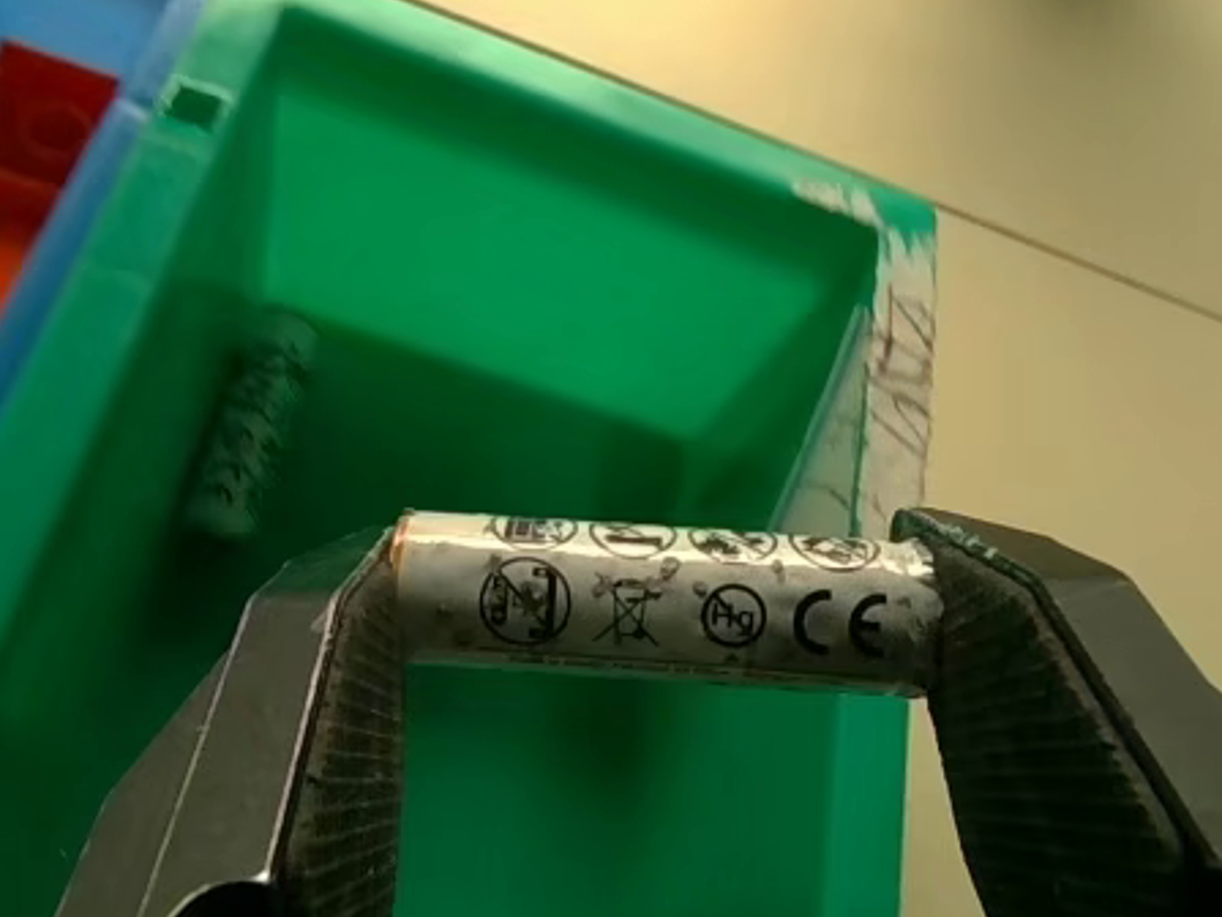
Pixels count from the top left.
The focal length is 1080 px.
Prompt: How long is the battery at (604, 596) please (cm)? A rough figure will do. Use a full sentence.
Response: The longest measurement of the battery at (604, 596) is around 5 centimetres.

